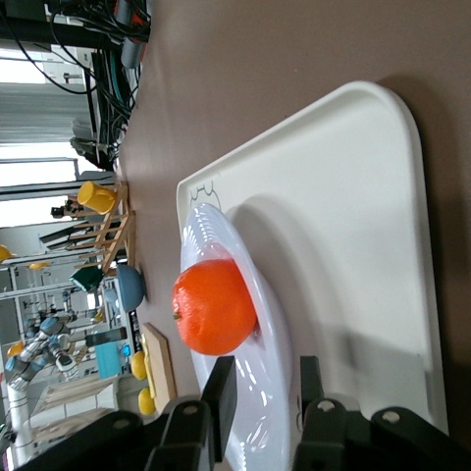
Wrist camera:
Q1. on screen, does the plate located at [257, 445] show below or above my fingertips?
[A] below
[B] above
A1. A

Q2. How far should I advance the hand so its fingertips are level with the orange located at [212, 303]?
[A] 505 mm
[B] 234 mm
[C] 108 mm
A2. C

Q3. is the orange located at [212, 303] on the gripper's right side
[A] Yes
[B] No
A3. B

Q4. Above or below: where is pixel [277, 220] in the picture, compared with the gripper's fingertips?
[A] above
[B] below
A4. A

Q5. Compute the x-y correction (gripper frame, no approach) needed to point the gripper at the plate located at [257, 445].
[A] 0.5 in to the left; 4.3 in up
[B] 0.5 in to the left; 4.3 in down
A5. B

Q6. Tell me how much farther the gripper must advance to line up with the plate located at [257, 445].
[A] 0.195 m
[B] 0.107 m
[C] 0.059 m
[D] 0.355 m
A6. B

